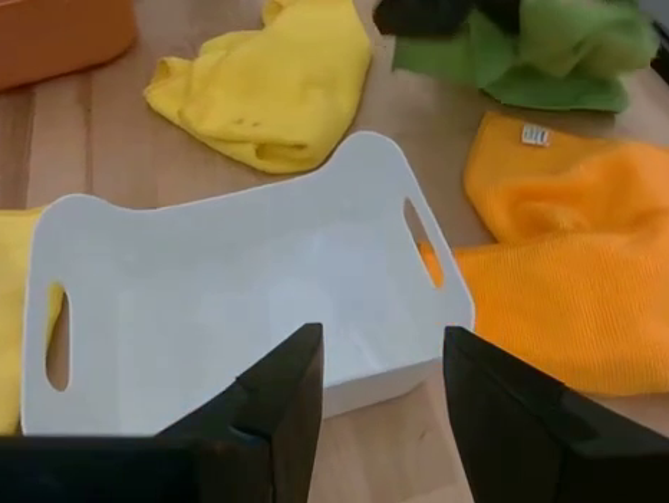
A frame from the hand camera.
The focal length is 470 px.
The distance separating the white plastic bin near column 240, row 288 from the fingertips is 194 mm.
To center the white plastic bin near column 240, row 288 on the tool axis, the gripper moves 75 mm left and 62 mm down.
